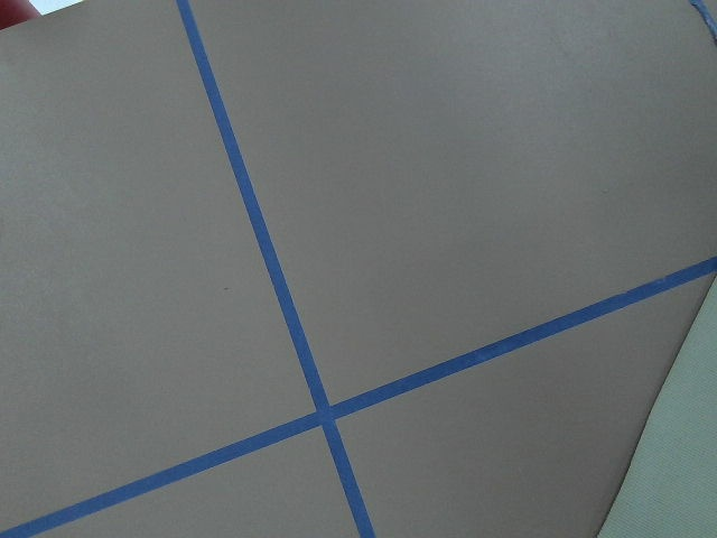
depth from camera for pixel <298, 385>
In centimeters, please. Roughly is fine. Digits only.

38

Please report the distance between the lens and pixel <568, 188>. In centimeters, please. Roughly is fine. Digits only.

40

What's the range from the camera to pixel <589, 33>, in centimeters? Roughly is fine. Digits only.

43

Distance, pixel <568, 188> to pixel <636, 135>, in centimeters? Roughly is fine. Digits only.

7

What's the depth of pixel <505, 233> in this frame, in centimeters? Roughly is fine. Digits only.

39

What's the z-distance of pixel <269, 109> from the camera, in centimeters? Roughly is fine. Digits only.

42

